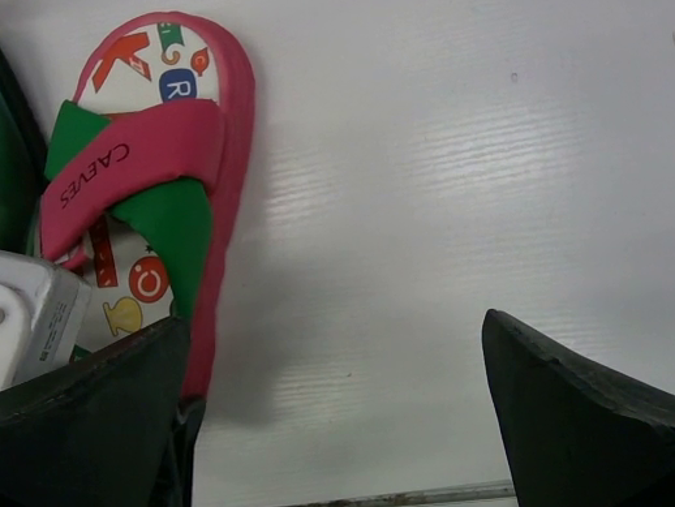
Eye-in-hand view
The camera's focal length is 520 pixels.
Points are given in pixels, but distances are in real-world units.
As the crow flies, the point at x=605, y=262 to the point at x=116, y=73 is 301 mm.
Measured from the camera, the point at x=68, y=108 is 289 mm away.
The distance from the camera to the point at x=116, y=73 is 293 mm.
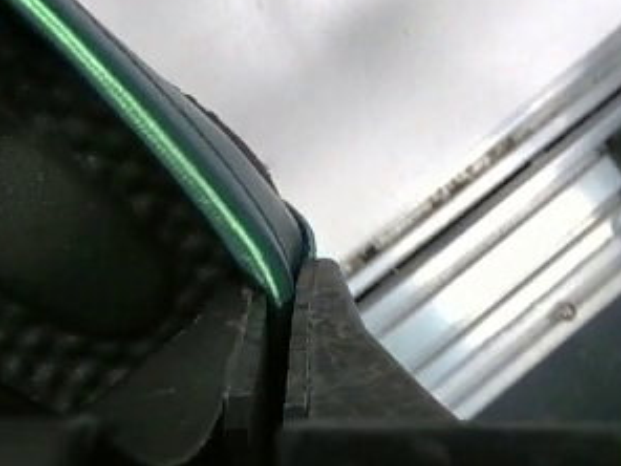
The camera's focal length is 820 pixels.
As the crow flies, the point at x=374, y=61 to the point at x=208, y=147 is 368 mm.
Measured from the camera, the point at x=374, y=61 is 472 mm away.
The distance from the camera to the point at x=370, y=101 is 473 mm.
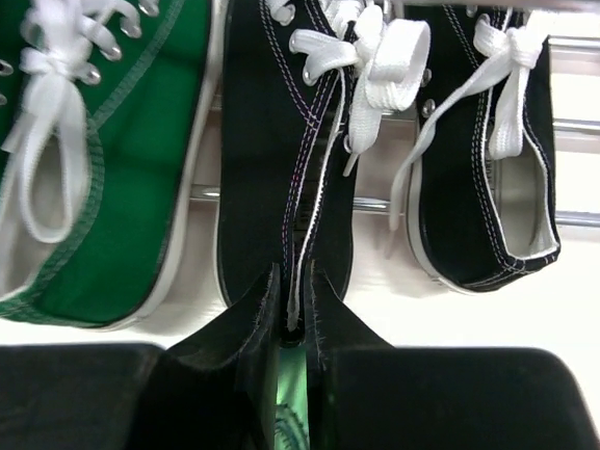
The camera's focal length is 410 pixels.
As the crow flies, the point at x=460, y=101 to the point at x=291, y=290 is 114 mm.
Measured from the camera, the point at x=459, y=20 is 177 mm away.
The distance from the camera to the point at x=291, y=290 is 129 mm.
